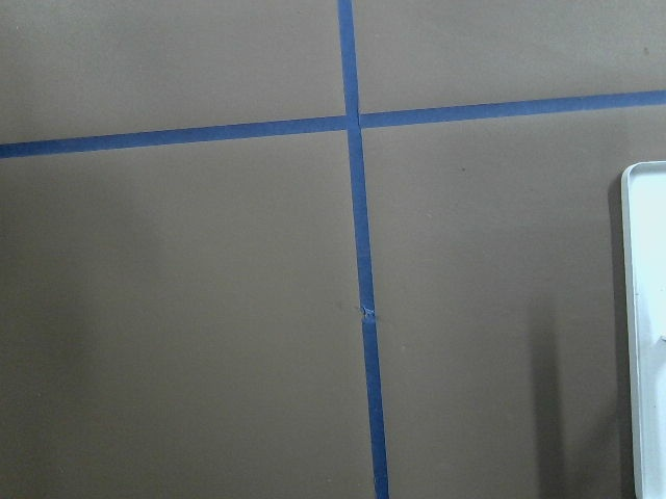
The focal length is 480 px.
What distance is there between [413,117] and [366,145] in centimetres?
3.7

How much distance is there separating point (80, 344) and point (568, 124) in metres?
0.372

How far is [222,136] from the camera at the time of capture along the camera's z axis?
1.103 ft

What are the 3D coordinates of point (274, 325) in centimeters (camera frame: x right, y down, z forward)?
(-4.1, 5.1, 33.7)

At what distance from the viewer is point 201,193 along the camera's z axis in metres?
0.337

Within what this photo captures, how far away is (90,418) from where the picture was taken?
0.339 metres

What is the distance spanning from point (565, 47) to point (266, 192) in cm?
22.9

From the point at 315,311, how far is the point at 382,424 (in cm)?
9.2

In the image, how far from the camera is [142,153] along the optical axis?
33.7 cm

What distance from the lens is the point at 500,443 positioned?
1.105 ft

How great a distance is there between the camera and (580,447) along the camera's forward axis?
0.336 meters

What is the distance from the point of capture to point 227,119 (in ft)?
1.102

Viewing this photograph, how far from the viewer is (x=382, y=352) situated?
337mm

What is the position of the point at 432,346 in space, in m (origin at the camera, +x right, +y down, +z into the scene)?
(0.069, 0.066, 0.337)

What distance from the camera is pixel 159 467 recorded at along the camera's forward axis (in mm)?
339

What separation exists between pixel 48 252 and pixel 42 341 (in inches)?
2.48

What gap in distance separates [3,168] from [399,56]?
28.7cm

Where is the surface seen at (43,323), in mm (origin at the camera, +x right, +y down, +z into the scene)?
(-204, 50, 339)
